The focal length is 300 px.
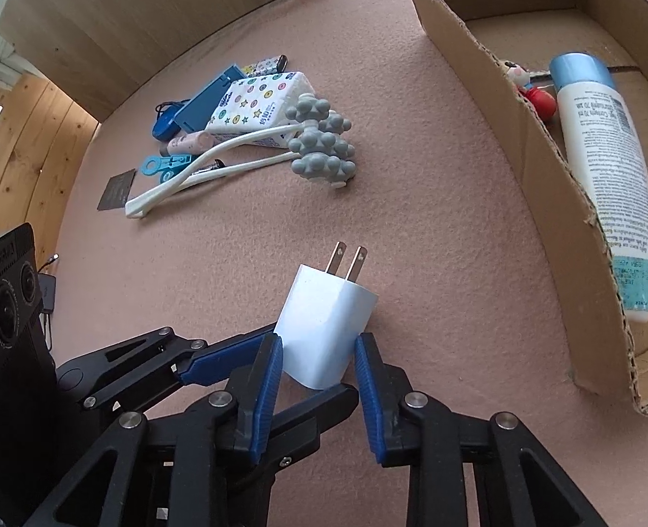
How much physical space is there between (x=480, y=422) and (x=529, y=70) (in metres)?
0.194

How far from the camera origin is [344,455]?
13.4 cm

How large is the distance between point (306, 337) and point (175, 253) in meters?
0.163

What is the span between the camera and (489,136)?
139 millimetres

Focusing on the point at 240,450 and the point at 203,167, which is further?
the point at 203,167

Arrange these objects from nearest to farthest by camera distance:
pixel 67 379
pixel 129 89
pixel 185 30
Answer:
pixel 67 379, pixel 185 30, pixel 129 89

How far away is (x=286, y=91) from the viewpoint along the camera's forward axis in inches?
6.94

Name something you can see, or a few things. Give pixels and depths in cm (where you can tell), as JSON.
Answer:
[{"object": "small toy", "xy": [537, 95], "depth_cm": 10.9}, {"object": "charger", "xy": [326, 316], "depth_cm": 11.4}, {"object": "lotion bottle", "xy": [606, 179]}, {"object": "open cardboard box", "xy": [537, 144], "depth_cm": 8.0}]

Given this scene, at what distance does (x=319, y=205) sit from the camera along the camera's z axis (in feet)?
0.576

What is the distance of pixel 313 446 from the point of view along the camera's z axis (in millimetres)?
86

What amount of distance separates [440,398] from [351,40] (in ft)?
0.859

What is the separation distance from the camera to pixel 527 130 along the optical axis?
83mm

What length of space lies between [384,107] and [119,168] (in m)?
0.365

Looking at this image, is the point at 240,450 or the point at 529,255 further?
the point at 529,255

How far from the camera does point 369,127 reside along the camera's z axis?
0.173m

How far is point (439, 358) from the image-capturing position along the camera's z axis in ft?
0.420

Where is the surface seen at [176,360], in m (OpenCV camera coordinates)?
(-0.068, 0.045, 0.123)

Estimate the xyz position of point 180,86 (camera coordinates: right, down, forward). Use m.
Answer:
(-0.186, -0.232, 0.315)
